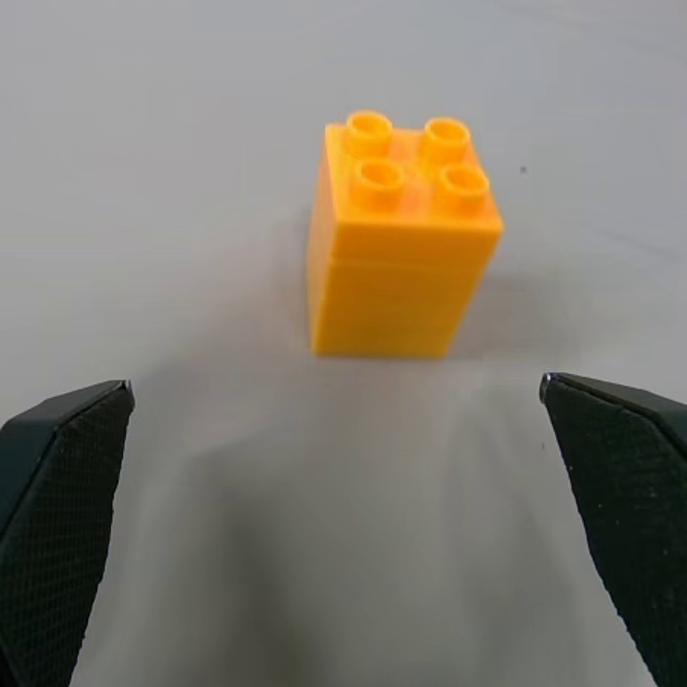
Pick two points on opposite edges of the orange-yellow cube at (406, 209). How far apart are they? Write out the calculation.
True span ≈ 5.1 cm
Edge pixels: (397, 358), (412, 129)
Span in the image = √((412 - 397)² + (358 - 129)²) = 229 px
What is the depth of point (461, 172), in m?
0.12
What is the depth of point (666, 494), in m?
0.07
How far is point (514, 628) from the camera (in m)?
0.10
